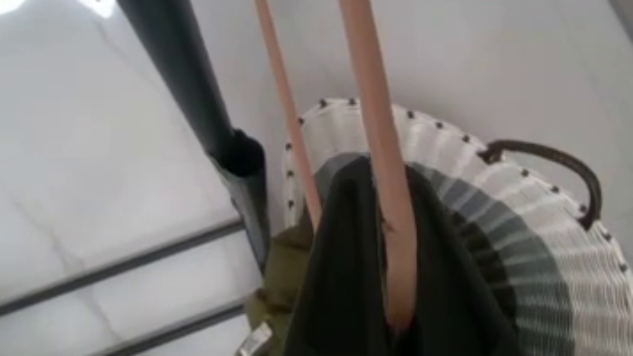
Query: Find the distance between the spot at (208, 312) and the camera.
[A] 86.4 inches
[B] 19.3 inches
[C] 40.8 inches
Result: [C]
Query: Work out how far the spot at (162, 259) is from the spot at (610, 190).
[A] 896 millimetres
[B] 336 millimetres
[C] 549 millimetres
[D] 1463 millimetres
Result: [A]
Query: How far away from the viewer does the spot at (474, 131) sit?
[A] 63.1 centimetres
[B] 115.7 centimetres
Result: [B]
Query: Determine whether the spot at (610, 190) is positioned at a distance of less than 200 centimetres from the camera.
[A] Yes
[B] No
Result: [A]
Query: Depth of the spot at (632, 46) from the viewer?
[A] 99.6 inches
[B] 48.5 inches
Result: [B]
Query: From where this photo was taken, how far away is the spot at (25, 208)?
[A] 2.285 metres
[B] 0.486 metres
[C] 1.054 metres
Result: [C]
